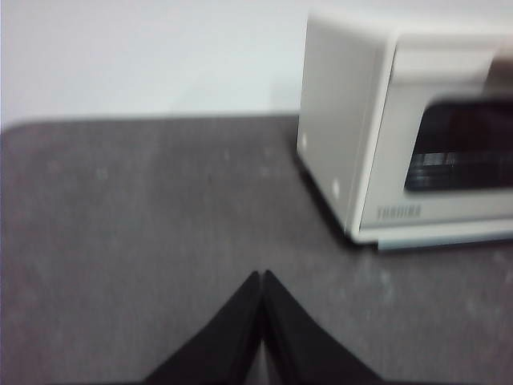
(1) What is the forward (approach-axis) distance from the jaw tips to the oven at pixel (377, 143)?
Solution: roughly 17.3 centimetres
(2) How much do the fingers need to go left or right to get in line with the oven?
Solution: right: 8.8 centimetres
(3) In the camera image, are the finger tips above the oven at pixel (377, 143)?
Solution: no
